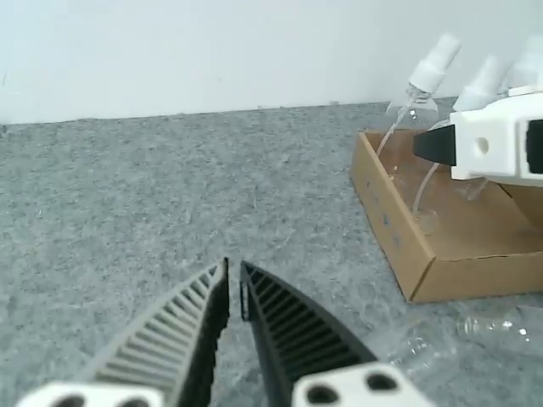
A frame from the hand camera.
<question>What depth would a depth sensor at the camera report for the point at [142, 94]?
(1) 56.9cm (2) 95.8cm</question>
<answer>(1)</answer>
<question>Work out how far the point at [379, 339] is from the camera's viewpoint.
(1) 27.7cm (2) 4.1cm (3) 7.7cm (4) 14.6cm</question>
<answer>(1)</answer>
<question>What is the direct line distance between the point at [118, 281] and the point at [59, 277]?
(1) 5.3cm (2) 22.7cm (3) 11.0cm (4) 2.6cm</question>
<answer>(1)</answer>
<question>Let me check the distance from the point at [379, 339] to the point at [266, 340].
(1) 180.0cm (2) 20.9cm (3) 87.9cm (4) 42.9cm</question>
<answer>(2)</answer>
